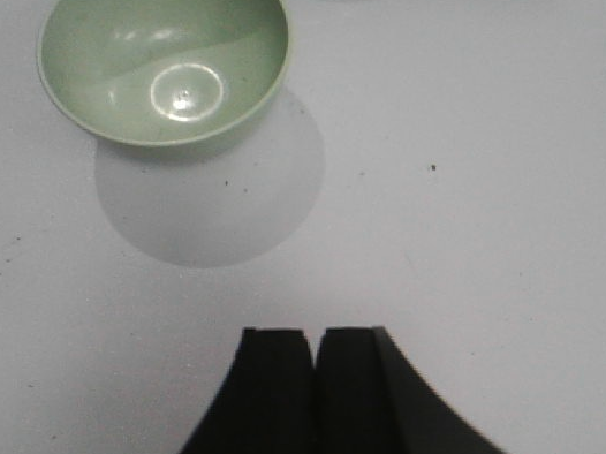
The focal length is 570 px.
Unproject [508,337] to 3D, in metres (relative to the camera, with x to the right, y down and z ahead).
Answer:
(0.109, 0.058, 0.302)

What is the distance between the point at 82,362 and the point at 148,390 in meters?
0.038

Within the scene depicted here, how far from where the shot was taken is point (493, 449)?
0.077 metres

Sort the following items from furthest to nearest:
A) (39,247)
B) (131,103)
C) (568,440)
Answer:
1. (131,103)
2. (39,247)
3. (568,440)

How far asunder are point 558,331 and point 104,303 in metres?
0.242

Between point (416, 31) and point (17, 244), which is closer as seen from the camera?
point (17, 244)

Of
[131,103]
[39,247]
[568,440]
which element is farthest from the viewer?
[131,103]

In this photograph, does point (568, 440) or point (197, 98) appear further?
point (197, 98)

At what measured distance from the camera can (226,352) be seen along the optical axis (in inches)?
11.73

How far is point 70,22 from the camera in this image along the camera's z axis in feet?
1.081

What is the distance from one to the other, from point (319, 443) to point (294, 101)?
0.962 ft

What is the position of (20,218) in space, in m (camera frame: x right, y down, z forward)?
(-0.160, -0.005, 0.324)

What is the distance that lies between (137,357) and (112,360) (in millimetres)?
13

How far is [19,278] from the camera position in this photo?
12.26 inches

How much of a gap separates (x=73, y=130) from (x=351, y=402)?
0.308m

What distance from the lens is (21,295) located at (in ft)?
1.010

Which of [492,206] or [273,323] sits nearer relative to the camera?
[273,323]

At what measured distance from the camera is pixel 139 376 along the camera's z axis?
0.962ft

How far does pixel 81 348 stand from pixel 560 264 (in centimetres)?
26.3

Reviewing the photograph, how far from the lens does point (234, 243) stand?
1.051ft

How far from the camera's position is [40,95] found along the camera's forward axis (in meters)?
0.356

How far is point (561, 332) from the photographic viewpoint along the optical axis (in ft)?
0.996

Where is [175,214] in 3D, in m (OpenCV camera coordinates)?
(-0.073, -0.007, 0.326)
